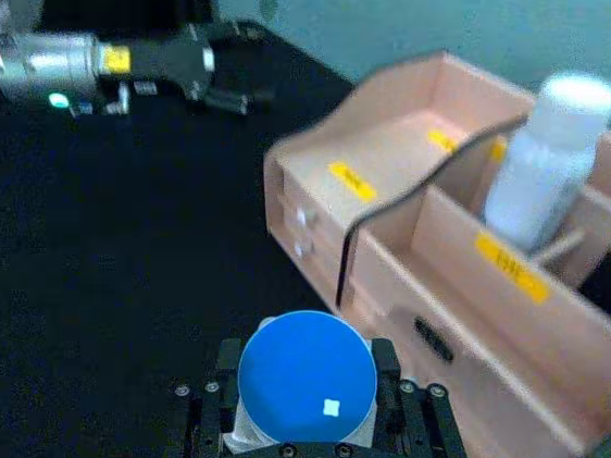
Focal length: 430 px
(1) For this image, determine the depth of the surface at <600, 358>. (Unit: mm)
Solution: Close to 227 millimetres.
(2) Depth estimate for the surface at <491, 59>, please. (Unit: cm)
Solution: About 44.8 centimetres from the camera.
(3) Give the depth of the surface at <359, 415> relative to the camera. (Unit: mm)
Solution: 142 millimetres from the camera.
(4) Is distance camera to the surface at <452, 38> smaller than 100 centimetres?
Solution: yes
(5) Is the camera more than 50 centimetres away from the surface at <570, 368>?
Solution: no
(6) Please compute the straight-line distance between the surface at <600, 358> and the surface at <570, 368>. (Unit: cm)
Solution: Close to 2.2 centimetres.
